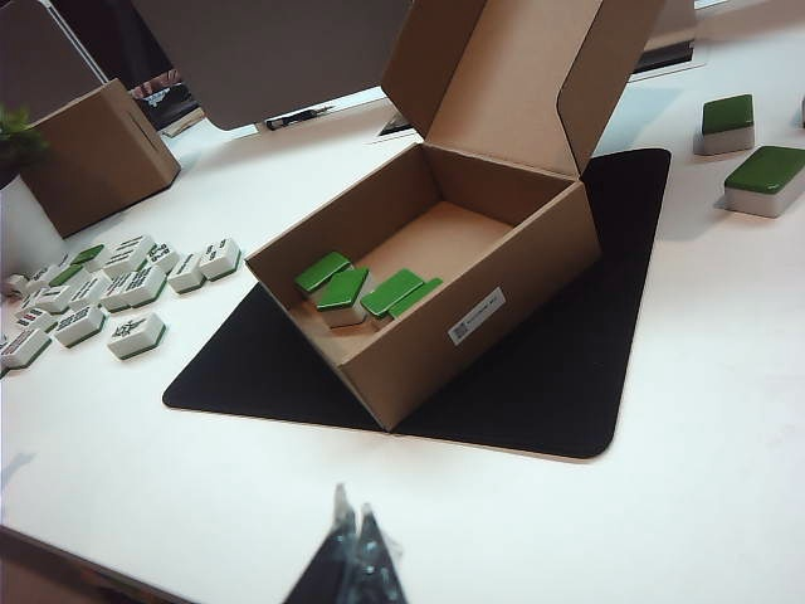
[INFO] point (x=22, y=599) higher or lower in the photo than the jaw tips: Lower.
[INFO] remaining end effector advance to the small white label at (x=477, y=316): 22.4 cm.
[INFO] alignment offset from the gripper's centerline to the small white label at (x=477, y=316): Right by 4.5 cm / down by 10.5 cm.
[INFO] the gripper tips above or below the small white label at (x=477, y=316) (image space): Below.
